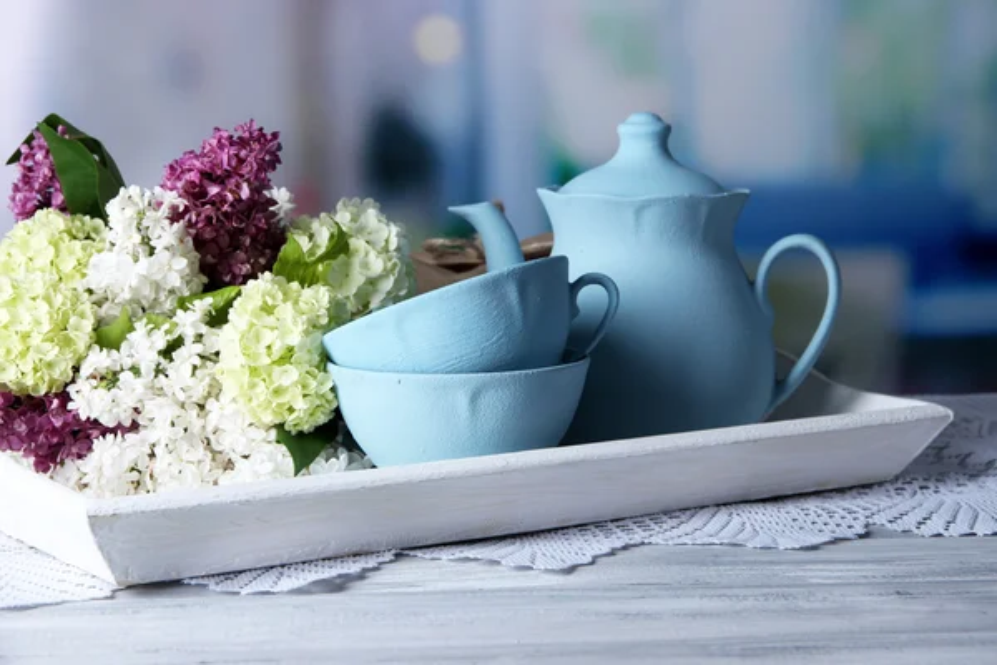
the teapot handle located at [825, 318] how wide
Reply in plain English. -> 0.04 m wide.
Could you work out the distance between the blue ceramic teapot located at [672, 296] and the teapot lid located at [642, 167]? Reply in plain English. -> Looks like 0.08 m.
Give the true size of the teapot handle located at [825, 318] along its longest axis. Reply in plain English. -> I'd guess 0.09 m.
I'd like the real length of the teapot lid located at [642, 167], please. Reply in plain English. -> It comes to about 0.09 m.
